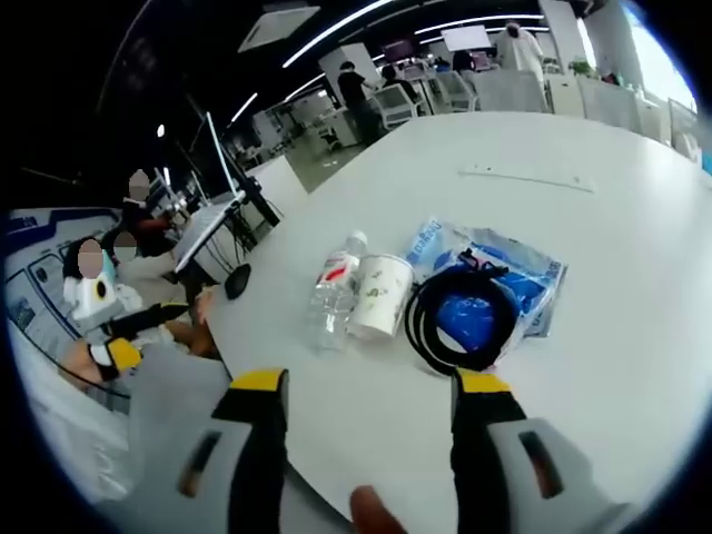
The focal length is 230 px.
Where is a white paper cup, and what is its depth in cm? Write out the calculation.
Pixel: (378, 294)
Edges: (358, 294), (406, 301)
Size in pixels = √((406 − 358)² + (301 − 294)²) = 49 px
Physical size ≈ 5.1 cm
Depth = focal length × physical size / size in pixels = 230 × 5.1 / 49 = 23.9 cm
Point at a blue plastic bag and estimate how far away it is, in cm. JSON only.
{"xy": [532, 276], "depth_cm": 19.4}
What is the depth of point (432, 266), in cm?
29.7
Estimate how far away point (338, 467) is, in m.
0.172
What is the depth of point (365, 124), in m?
3.092
